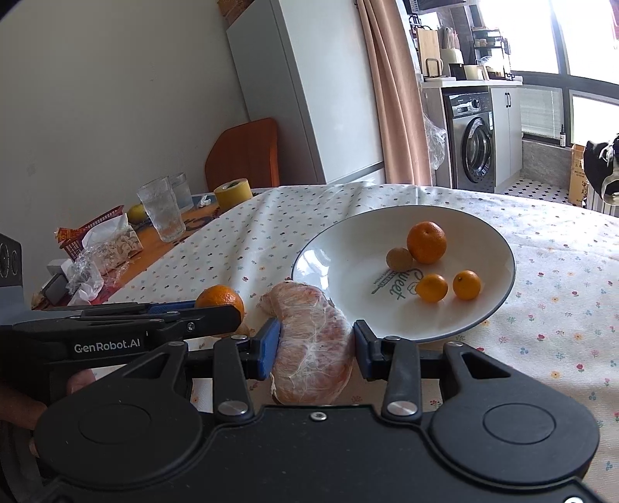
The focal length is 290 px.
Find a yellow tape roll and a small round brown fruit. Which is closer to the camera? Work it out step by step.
Yellow tape roll: at (233, 192), depth ≈ 58.4 cm
Small round brown fruit: at (400, 260), depth ≈ 27.8 cm
Depths: 27.8 < 58.4
Answer: small round brown fruit
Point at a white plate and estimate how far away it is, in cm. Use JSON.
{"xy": [342, 260], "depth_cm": 31.1}
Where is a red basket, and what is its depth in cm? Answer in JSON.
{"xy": [74, 247], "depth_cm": 56.8}
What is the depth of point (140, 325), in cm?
11.3
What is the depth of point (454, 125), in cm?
138.2
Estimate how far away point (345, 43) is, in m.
0.917
